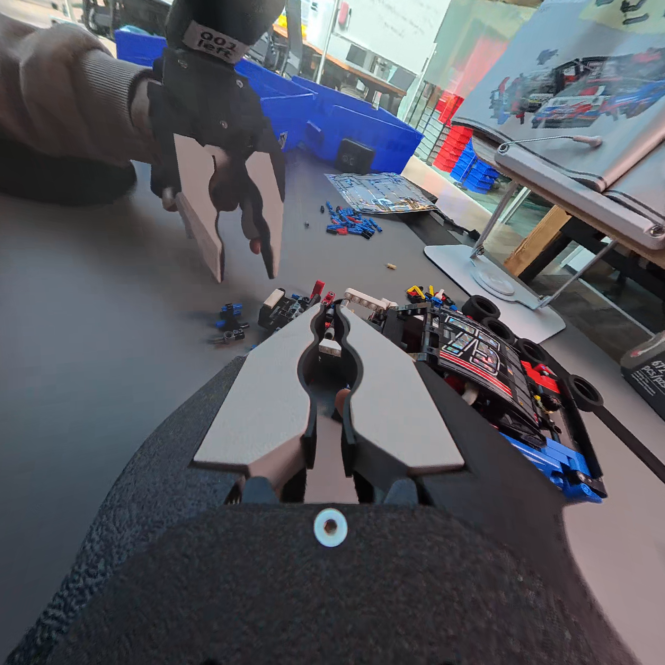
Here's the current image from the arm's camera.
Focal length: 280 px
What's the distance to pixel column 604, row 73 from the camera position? About 31.4 cm.
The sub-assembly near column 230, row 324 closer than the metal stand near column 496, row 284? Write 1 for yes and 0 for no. 1
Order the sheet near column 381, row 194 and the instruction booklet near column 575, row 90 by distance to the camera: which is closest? The instruction booklet.
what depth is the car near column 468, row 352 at About 19.8 cm.
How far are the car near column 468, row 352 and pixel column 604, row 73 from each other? About 38.8 cm.
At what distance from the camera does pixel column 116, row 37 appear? About 37.1 cm.
